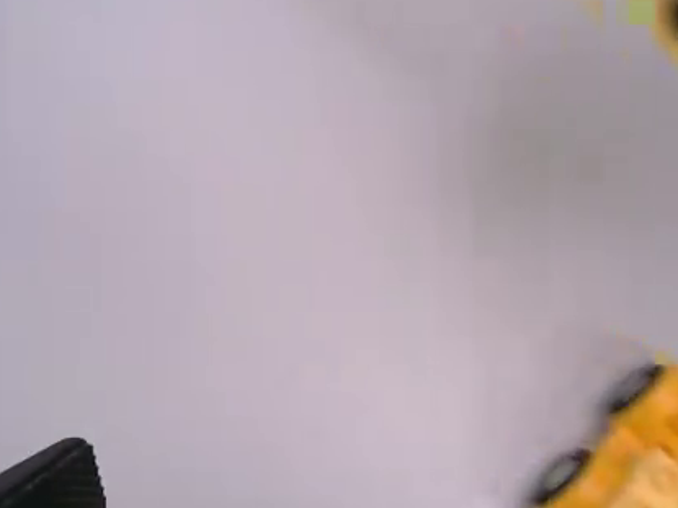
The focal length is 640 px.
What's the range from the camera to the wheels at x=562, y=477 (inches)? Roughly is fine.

Around 9 in.

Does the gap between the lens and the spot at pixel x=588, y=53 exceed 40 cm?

Nope

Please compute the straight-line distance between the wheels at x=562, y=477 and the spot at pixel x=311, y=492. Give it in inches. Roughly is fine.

Close to 4 in.

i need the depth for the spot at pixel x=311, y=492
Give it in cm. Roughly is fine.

I'd estimate 23 cm.

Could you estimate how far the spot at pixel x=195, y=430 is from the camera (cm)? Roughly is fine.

Around 24 cm.

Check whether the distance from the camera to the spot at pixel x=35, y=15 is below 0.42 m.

Yep

